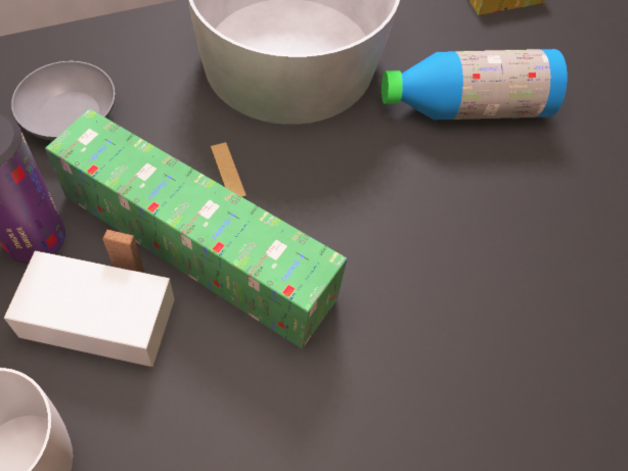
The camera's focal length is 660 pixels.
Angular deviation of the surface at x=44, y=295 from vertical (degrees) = 90
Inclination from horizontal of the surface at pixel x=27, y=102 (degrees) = 46
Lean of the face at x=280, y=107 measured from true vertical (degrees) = 7
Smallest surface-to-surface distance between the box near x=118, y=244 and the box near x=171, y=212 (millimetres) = 19
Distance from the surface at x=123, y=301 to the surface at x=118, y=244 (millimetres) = 44
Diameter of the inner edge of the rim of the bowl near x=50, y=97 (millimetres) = 94
